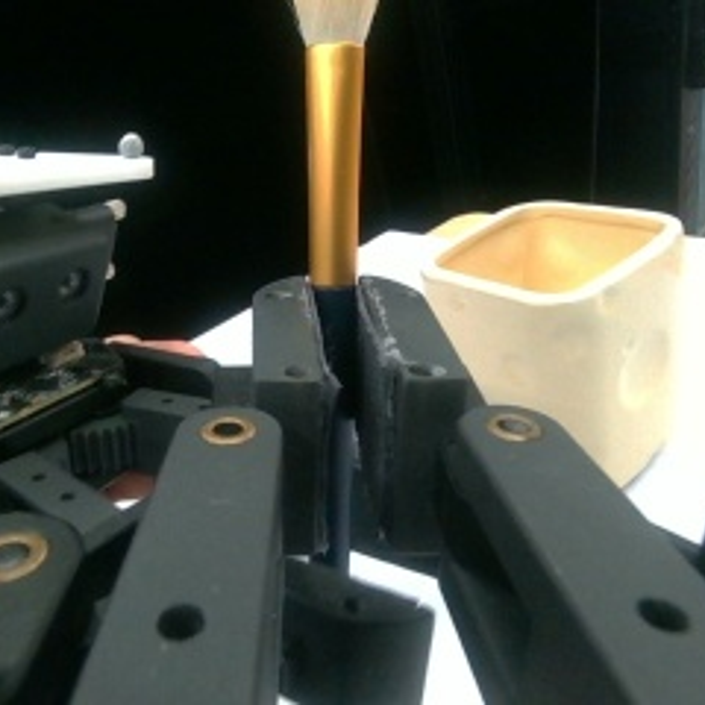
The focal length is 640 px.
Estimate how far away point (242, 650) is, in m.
0.04
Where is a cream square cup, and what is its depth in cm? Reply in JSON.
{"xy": [559, 351], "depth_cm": 22.9}
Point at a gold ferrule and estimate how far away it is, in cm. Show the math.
Position in the image: (333, 60)
Edge pixels: (334, 45), (334, 286)
Size in pixels = 286 - 45 = 241 px
Physical size ≈ 3.3 cm
Distance from the camera = focal length · physical size / size in pixels = 640 · 3.3 / 241 = 8.8 cm
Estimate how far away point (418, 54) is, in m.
1.27
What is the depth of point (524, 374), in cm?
24.4
